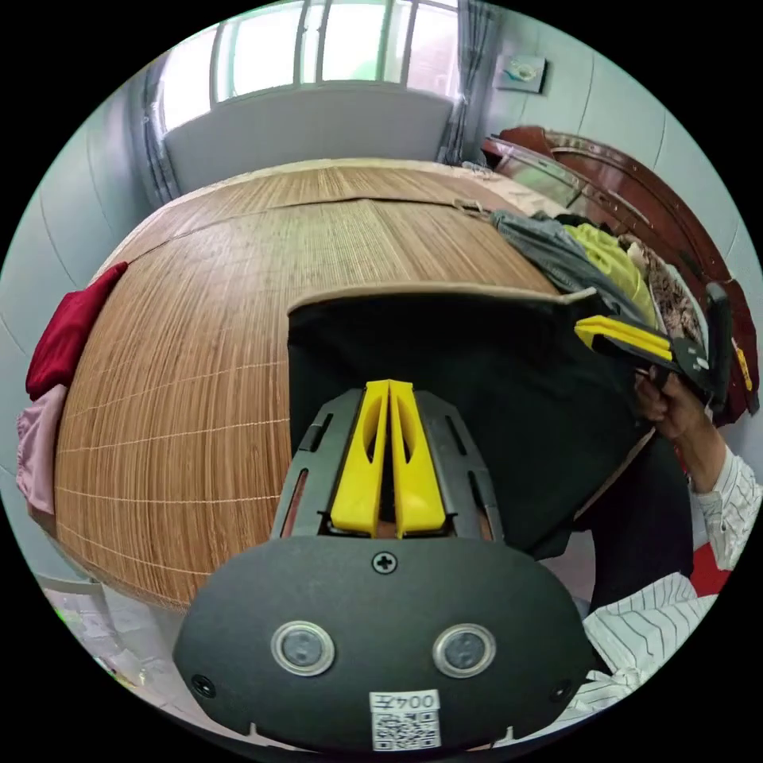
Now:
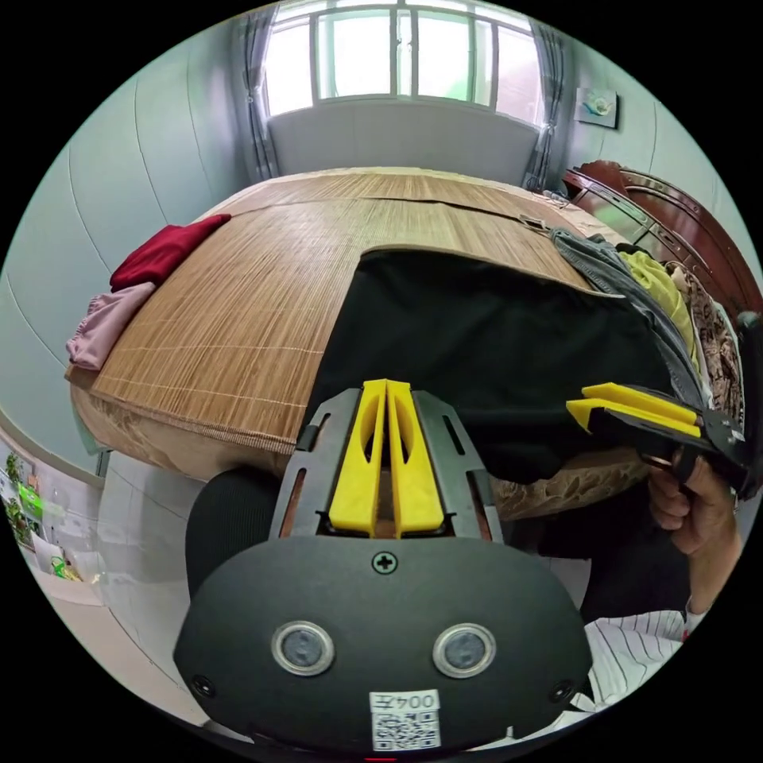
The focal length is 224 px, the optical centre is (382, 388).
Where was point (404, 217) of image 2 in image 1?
[327, 225]
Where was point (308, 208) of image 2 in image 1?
[211, 234]
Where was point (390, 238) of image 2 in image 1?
[319, 258]
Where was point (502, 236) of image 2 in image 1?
[444, 232]
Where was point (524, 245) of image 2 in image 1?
[470, 240]
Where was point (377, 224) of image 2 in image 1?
[297, 240]
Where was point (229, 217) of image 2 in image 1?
[125, 266]
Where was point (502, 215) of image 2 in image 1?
[435, 203]
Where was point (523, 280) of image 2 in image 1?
[498, 309]
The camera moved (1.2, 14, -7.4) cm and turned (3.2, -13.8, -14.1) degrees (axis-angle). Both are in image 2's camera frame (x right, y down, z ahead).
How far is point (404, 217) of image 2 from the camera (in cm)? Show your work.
Same point in image 1: (327, 225)
Lens distortion: too large to triangulate
Depth by eye ~ 57.5 cm
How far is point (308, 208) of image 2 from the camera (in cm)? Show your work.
Same point in image 1: (211, 234)
Lens distortion: too large to triangulate
Depth by eye ~ 64.1 cm
